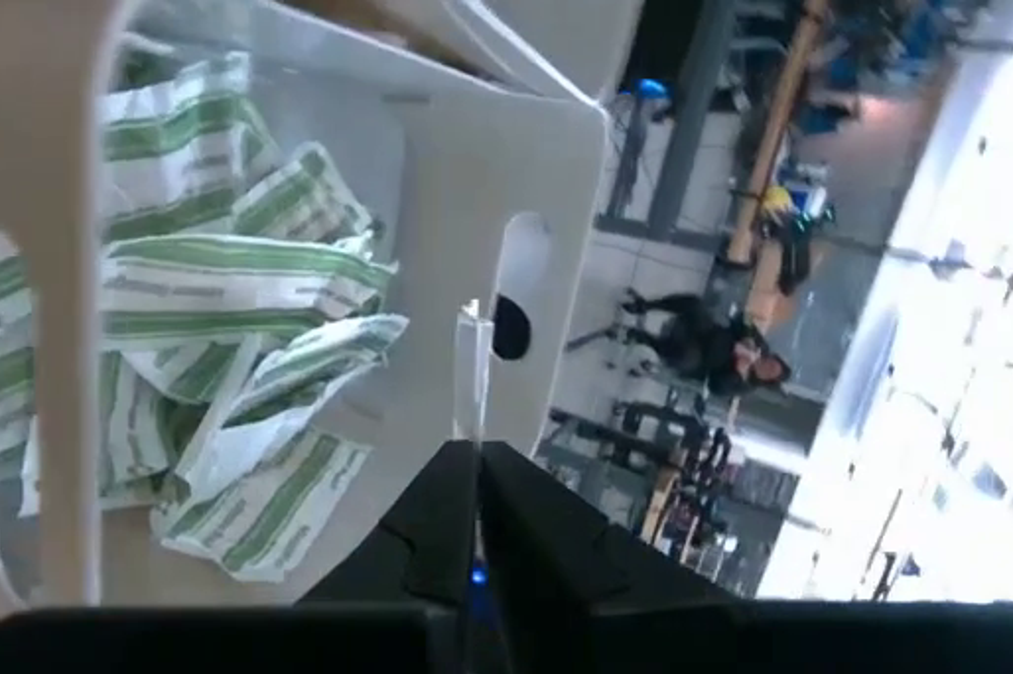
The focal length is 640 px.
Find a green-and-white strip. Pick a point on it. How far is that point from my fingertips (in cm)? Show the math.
Where the fingertips would meet: at (483, 468), depth ≈ 10.9 cm
Green-and-white strip: at (198, 286), depth ≈ 13.8 cm
Forward = object depth - fingertip depth = 13.8 - 10.9 = 2.9 cm
Right of the fingertips ≈ -5.9 cm
Down from the fingertips ≈ -3.4 cm
Straight-line distance = sqrt(forward^2 + right^2 + down^2) = sqrt(2.9^2 + (-5.9)^2 + (-3.4)^2) = 7.4 cm
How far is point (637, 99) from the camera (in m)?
2.703
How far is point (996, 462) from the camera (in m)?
2.907
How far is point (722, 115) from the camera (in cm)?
254.8
